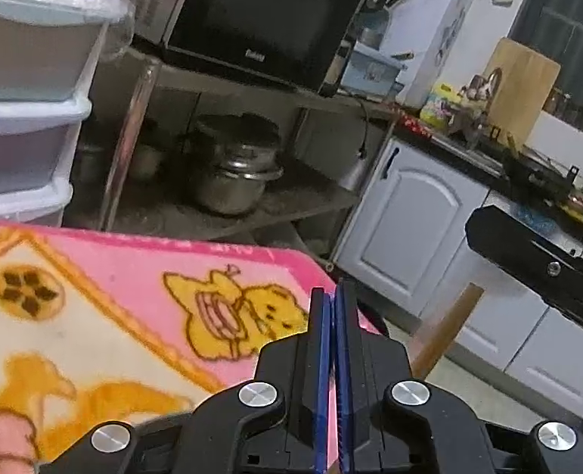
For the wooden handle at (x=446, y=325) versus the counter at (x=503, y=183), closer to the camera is the wooden handle.
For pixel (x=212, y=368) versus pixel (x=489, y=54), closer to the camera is pixel (x=212, y=368).
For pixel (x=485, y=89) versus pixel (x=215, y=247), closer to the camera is pixel (x=215, y=247).
